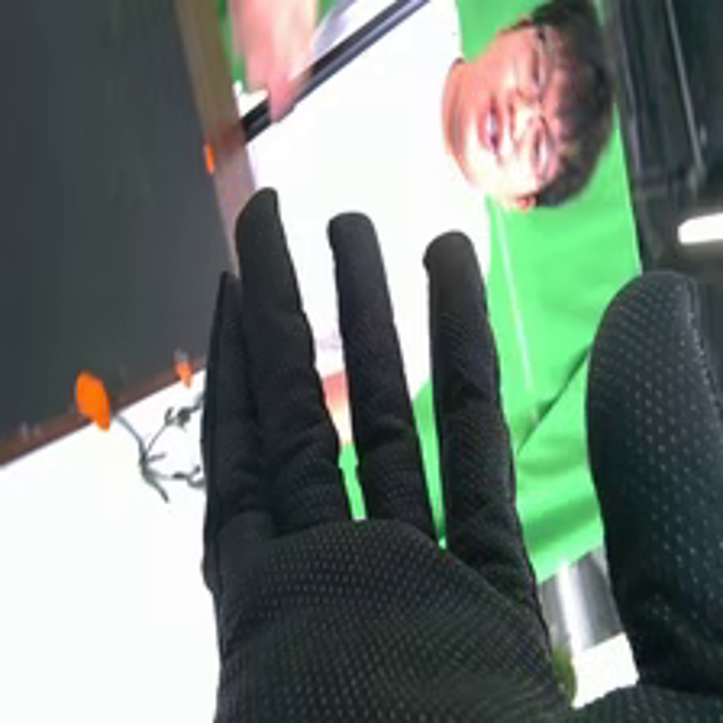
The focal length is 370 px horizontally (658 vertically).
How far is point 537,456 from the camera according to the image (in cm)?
135.6

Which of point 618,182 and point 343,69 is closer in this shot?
point 343,69

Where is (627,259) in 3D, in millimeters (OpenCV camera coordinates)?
(928, -197, 1277)

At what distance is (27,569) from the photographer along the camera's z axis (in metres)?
0.16

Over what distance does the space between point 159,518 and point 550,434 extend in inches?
54.49

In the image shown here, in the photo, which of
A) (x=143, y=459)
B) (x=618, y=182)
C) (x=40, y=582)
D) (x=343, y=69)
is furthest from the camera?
(x=618, y=182)

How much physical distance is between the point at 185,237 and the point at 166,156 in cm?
4.0

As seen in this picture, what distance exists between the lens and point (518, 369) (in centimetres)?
134.1

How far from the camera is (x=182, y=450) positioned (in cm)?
26.7

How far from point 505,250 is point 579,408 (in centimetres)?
42.6

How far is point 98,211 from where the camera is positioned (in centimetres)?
22.8

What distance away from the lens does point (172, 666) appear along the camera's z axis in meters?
0.22

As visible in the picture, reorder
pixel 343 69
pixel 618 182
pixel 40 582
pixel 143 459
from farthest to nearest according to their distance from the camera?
1. pixel 618 182
2. pixel 343 69
3. pixel 143 459
4. pixel 40 582

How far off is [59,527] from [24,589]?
2.0 centimetres

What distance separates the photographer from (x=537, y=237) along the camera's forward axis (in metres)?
1.28

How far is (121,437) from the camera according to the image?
0.21 metres

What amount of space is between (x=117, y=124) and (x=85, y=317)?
98mm

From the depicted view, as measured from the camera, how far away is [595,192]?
1.26 metres

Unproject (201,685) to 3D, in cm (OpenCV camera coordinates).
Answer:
(-11.1, 12.5, 24.5)

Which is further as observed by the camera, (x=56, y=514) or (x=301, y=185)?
(x=301, y=185)

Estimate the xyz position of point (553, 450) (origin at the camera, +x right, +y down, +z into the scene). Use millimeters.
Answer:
(696, 190, 1341)

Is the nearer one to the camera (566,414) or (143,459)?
(143,459)

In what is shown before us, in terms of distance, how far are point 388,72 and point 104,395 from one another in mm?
465
